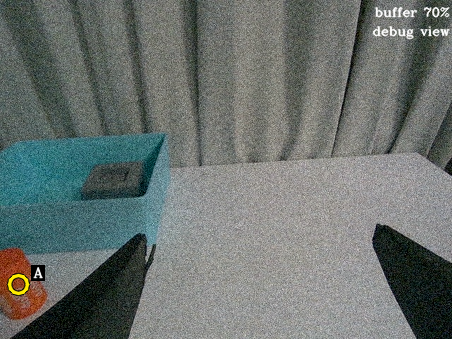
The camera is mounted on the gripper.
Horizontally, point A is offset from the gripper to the left.
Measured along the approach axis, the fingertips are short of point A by 0.14 m.
